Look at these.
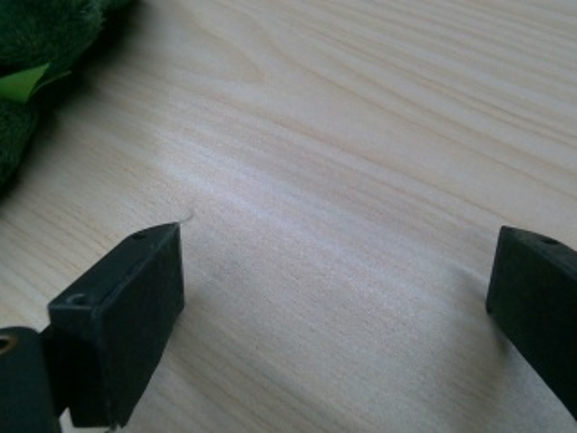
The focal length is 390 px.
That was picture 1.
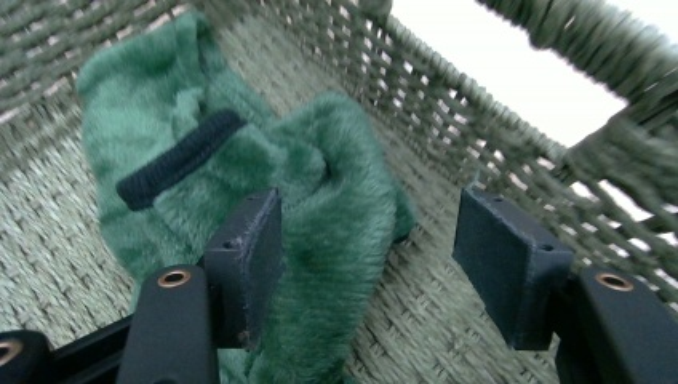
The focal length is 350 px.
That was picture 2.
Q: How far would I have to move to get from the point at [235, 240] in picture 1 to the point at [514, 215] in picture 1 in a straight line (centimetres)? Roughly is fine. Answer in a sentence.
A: The point at [235, 240] in picture 1 and the point at [514, 215] in picture 1 sit about 8 centimeters from each other.
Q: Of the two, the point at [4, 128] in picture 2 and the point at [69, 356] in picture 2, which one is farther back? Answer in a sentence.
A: Of the two, the point at [4, 128] in picture 2 and the point at [69, 356] in picture 2, the farther is the point at [4, 128] in picture 2.
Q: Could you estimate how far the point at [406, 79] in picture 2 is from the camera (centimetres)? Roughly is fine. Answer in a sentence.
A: The distance from the camera to the point at [406, 79] in picture 2 comes out to 16 centimeters.
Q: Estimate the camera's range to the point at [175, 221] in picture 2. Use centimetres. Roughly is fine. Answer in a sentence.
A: The depth of the point at [175, 221] in picture 2 is 14 centimeters.
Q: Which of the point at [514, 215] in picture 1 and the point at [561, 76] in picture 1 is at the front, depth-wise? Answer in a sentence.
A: Of the point at [514, 215] in picture 1 and the point at [561, 76] in picture 1, nearest the camera position is the point at [514, 215] in picture 1.
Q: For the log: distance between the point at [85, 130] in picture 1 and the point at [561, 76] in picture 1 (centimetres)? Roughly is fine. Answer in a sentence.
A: The Euclidean distance from the point at [85, 130] in picture 1 to the point at [561, 76] in picture 1 measures 17 centimeters.
